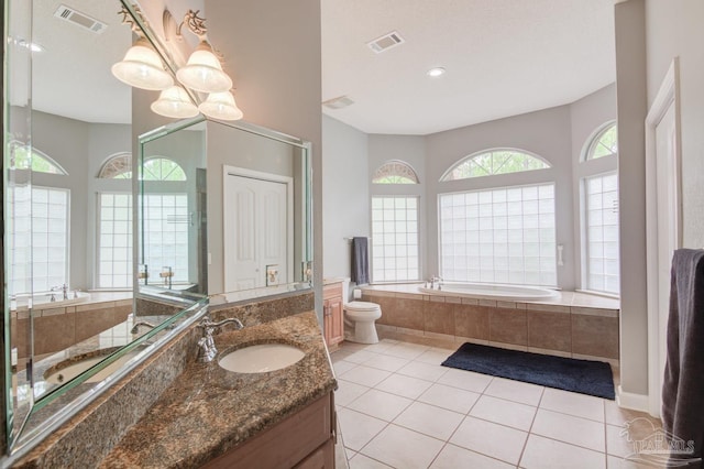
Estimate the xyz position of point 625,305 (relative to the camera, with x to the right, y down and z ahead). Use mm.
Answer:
(2077, 539, 2436)

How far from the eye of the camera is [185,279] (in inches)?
56.7

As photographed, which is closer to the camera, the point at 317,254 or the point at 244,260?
the point at 244,260

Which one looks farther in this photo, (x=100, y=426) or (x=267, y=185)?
(x=267, y=185)

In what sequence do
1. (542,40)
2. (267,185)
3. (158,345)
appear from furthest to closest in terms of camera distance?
1. (542,40)
2. (267,185)
3. (158,345)

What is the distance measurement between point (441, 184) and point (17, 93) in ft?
16.5

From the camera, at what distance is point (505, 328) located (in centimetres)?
376

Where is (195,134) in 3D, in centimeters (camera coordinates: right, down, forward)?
(-76, -48, 154)

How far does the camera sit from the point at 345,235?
183 inches

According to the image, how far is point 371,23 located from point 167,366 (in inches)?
106

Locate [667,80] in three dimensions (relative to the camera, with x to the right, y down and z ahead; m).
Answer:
(1.69, -0.82, 1.72)

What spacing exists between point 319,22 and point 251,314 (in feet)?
6.65

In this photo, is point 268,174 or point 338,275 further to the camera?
point 338,275

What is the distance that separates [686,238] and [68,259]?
2311 mm

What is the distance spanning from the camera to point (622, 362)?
2482mm

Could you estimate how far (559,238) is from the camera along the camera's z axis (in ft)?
13.9

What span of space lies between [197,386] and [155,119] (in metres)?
0.92

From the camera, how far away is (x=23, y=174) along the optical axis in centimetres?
53

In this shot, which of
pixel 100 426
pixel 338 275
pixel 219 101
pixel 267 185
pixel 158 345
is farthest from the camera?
pixel 338 275

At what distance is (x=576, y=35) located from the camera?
2730mm

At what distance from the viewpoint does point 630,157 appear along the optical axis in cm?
241

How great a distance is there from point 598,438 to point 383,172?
4.06 m

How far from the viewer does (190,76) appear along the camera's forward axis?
139 centimetres
